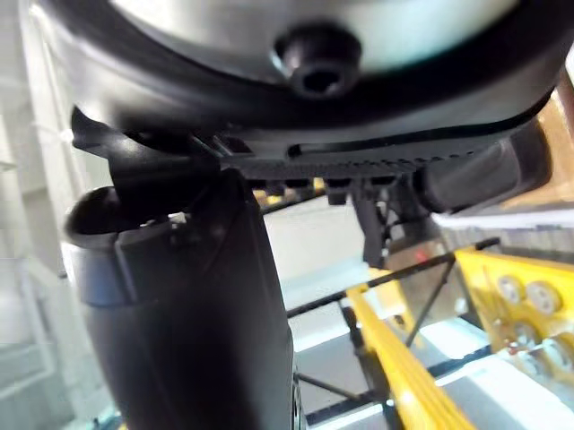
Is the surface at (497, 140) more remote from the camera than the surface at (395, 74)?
Yes.

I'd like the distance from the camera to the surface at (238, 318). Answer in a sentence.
Measured from the camera, the surface at (238, 318) is 60 mm away.

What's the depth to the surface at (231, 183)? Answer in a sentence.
The picture puts the surface at (231, 183) at a depth of 65 mm.

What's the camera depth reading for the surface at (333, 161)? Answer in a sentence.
The distance between the lens and the surface at (333, 161) is 76 mm.

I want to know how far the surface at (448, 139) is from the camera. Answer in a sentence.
Along the camera's viewing axis, the surface at (448, 139) is 66 mm out.

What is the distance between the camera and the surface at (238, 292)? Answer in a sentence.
The picture puts the surface at (238, 292) at a depth of 60 mm.

